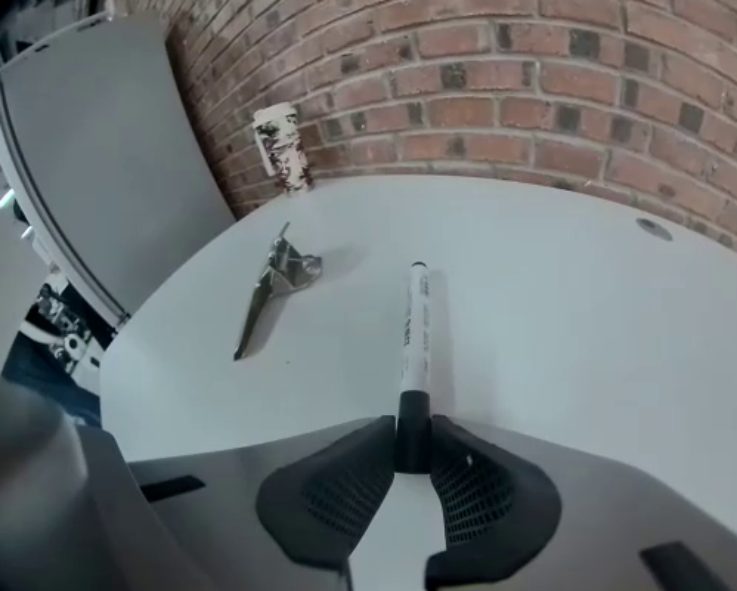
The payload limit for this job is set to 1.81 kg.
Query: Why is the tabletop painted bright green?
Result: The tabletop isn't green; it is white or pale grey.
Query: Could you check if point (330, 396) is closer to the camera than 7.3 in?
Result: Yes.
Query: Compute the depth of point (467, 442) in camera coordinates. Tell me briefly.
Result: Point (467, 442) sits about 2.7 in away.
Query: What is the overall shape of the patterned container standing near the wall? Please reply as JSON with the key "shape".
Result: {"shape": "cylindrical"}
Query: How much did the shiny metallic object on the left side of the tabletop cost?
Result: The photo can't show what the metallic object cost, so I can't tell.
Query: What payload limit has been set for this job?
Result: The payload limit is set to 1.81 kg.
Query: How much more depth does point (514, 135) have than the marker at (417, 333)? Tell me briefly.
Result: About 5.0 in further away.
